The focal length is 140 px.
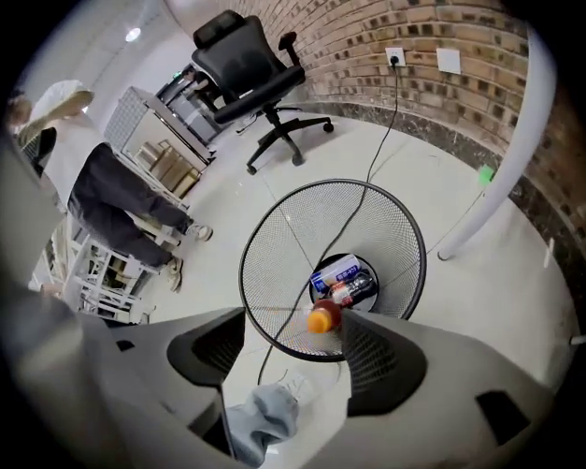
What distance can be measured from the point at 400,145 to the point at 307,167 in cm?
50.0

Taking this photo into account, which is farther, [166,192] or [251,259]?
[166,192]

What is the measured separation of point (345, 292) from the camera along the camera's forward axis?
0.323m

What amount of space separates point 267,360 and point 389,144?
3.415 ft

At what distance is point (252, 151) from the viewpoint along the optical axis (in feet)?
4.195

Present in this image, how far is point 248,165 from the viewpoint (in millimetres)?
904

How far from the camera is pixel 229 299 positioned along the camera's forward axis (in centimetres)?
52.6

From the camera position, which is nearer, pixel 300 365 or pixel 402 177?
pixel 300 365

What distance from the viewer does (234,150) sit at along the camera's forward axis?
5.521 feet

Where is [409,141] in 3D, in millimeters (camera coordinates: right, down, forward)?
(587, -471, 512)

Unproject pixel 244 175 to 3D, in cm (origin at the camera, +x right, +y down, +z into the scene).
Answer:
(-38.6, -46.9, 104.2)

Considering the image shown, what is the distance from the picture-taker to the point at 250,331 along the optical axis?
1.356 feet

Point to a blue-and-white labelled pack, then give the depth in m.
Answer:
(336, 274), 0.350 m

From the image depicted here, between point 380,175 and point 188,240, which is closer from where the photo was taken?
point 380,175

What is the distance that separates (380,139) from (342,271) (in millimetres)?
741

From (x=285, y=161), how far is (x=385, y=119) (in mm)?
674

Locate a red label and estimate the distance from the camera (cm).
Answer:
(358, 289), 31.6 cm

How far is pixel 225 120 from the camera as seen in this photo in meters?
0.546

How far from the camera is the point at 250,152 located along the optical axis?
51.38 inches

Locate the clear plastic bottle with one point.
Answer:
(320,319)
